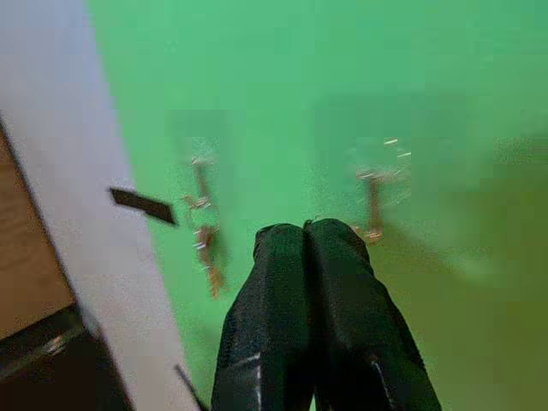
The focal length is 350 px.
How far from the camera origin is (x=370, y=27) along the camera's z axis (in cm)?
9.4

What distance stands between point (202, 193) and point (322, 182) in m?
0.078

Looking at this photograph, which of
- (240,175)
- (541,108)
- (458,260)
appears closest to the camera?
(541,108)

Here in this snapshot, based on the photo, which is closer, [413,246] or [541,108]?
[541,108]

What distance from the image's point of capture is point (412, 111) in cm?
9.4

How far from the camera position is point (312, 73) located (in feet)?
0.365

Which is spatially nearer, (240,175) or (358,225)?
(358,225)

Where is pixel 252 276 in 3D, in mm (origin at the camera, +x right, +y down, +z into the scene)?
(-5, 16, 73)

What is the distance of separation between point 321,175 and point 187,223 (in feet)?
0.355

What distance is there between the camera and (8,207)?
51.3 centimetres

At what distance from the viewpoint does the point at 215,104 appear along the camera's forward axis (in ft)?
0.490

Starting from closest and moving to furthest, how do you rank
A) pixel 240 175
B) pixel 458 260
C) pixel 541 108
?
pixel 541 108
pixel 458 260
pixel 240 175

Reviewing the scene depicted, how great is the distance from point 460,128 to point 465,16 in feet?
0.084

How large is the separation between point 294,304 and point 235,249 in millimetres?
114

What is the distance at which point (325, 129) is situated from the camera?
0.115 meters

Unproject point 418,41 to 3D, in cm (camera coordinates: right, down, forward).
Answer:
(3.7, -4.0, 8.7)

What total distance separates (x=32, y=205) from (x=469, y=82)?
616 millimetres

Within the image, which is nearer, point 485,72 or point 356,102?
point 485,72

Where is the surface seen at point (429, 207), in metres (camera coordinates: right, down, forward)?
(0.045, 0.002, 0.100)

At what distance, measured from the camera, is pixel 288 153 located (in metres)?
0.130

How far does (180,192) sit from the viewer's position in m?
0.196

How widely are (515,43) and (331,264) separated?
0.062 m

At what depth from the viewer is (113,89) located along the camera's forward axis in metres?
0.212
